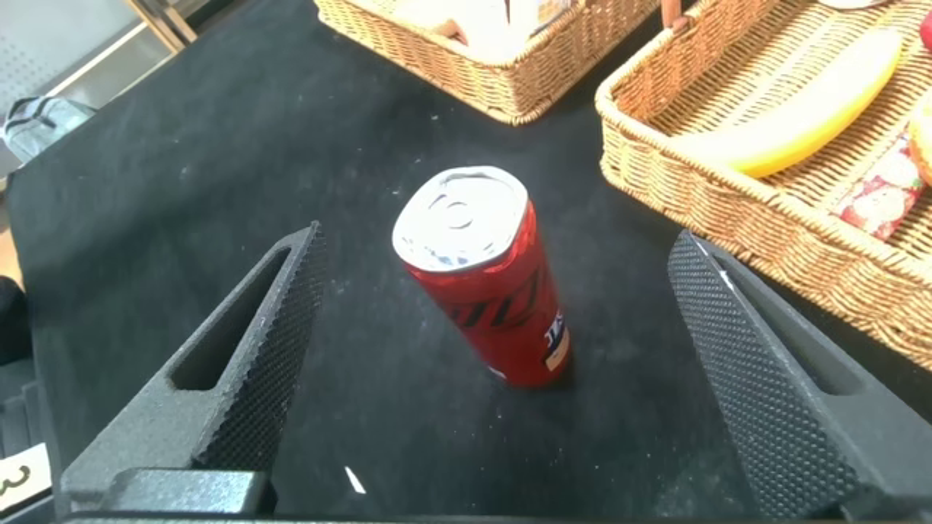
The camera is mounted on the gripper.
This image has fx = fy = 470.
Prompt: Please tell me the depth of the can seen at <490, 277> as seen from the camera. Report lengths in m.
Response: It's 0.187 m away.

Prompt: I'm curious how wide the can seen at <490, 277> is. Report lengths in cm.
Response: roughly 5.3 cm

